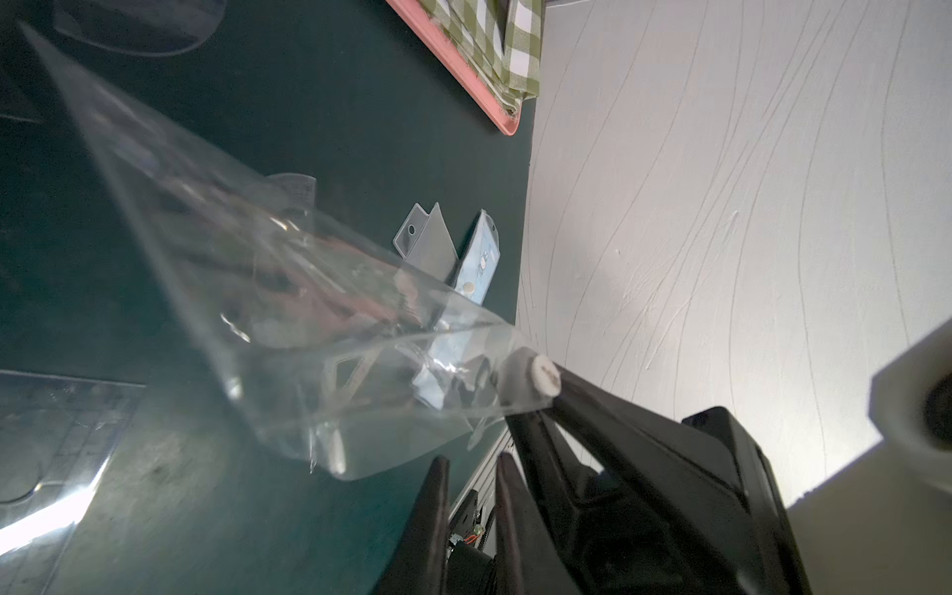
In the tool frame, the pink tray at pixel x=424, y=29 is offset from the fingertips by three centimetres to the left, fourteen centimetres up and twenty-four centimetres forward.
